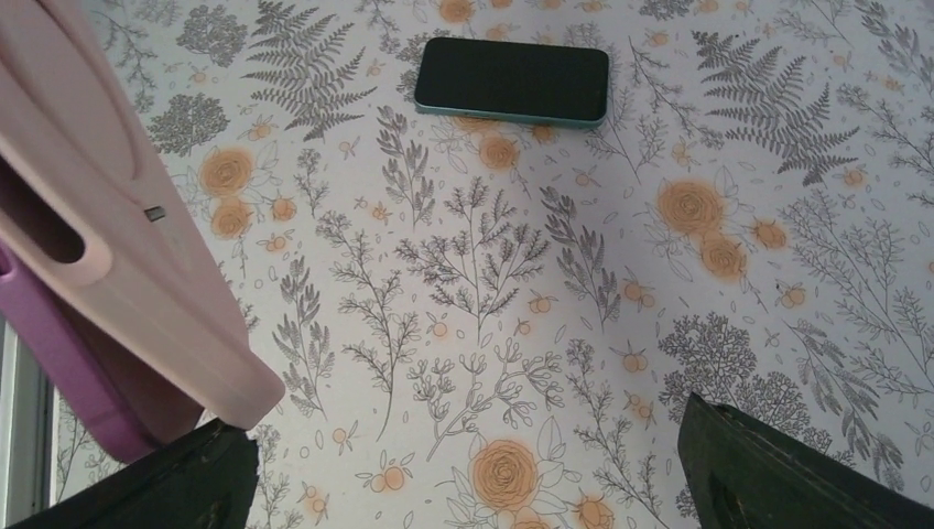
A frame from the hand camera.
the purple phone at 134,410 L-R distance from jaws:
0.060 m to the left
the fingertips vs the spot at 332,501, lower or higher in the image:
Higher
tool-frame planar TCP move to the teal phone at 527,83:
0.034 m to the right / 0.045 m up
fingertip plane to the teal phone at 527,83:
0.318 m
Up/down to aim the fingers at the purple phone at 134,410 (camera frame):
Up
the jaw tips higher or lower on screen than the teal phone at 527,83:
Lower
